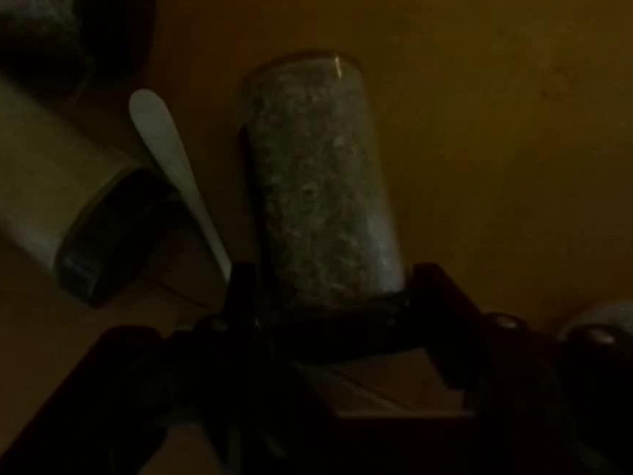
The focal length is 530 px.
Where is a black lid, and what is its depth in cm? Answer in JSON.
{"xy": [111, 240], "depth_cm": 14.6}
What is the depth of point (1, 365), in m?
0.176
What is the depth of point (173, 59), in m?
0.198
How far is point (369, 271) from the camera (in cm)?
14.9
